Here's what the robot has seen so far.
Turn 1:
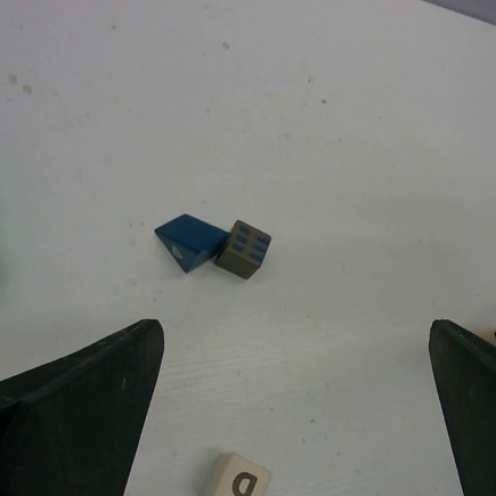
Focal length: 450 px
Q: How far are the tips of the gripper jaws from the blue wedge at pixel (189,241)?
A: ~18.4 centimeters
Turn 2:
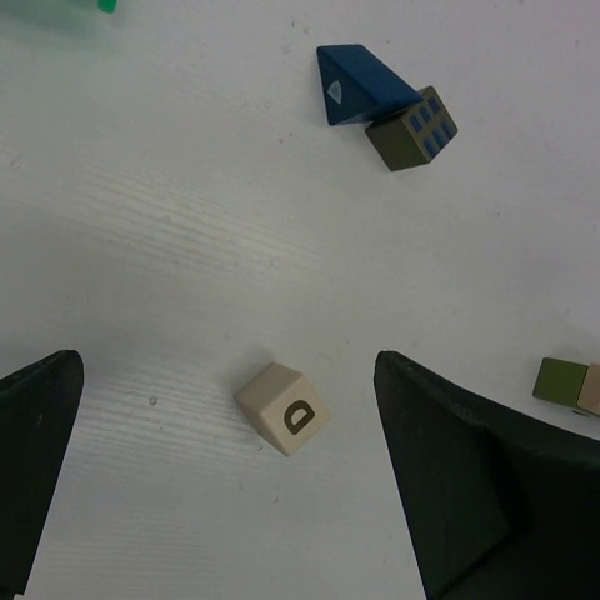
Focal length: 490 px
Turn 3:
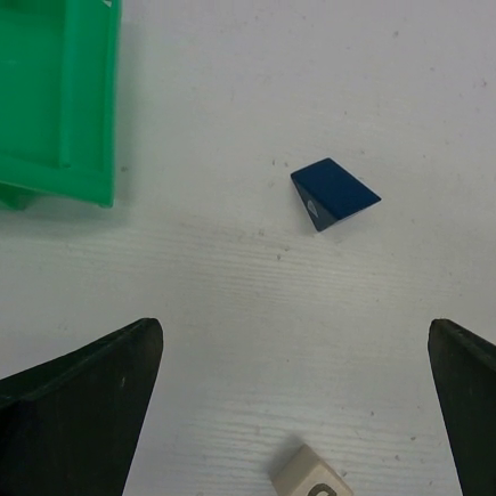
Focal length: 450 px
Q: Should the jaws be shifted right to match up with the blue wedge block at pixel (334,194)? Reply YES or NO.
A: YES
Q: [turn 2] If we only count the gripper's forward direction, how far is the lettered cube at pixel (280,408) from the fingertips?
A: ~3.5 centimeters
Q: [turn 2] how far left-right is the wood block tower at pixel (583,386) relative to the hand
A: Right: 23.2 centimeters
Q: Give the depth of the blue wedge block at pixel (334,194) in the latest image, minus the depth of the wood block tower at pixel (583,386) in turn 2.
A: -6.5 centimeters
